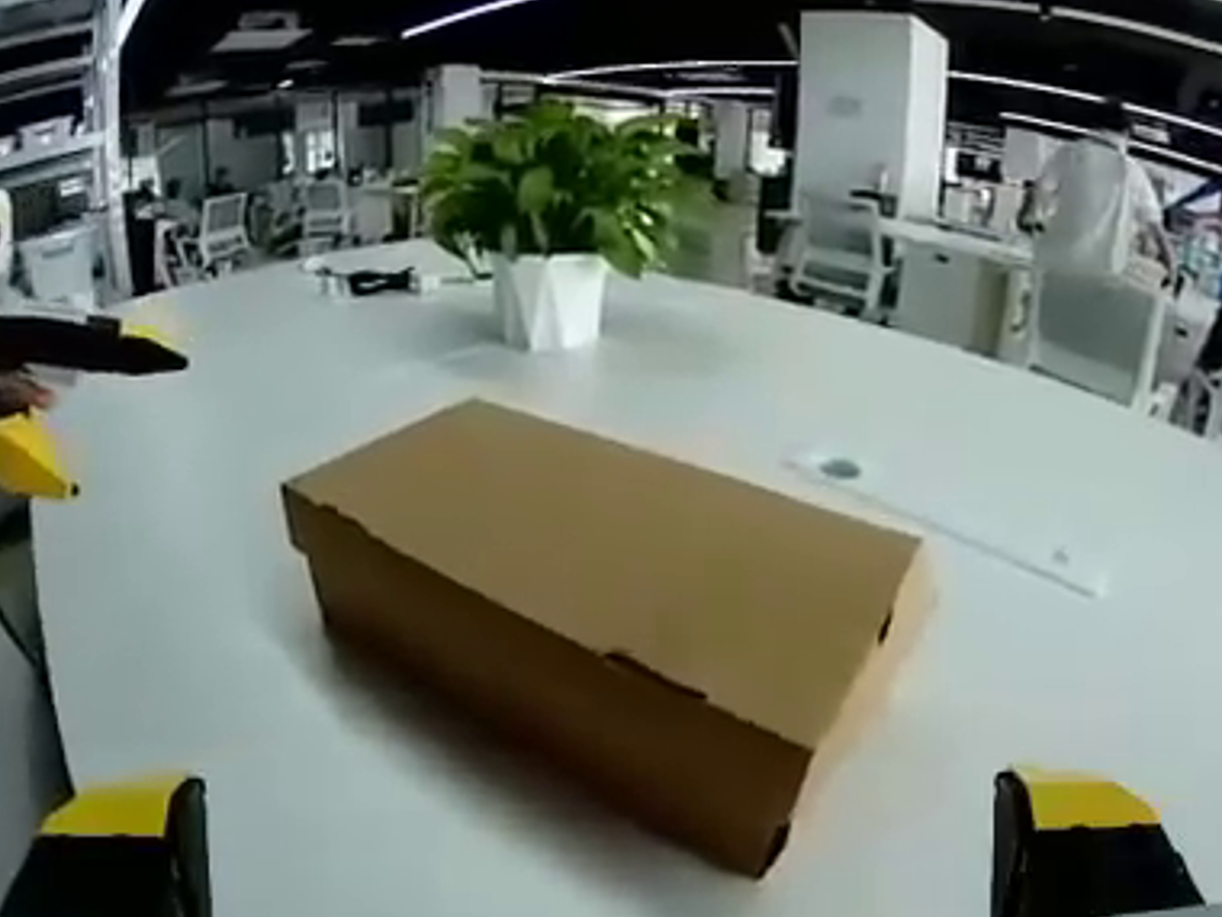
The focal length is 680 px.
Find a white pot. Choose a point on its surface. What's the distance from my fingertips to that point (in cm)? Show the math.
Where the fingertips would meet: pixel (655, 766), depth ~ 12.8 cm
White pot: pixel (548, 297), depth ~ 82.6 cm
Forward = object depth - fingertip depth = 82.6 - 12.8 = 69.8 cm
Right of the fingertips ~ -7.4 cm
Down from the fingertips ~ -29.5 cm
Distance = sqrt(forward**2 + right**2 + down**2) = sqrt(69.8**2 + (-7.4)**2 + (-29.5)**2) = 76.1 cm
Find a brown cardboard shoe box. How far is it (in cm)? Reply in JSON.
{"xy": [676, 629], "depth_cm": 24.9}
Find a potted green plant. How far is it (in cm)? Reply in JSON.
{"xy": [541, 191], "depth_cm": 70.0}
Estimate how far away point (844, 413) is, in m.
0.699
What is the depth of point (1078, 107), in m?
4.470
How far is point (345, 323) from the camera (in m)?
1.019
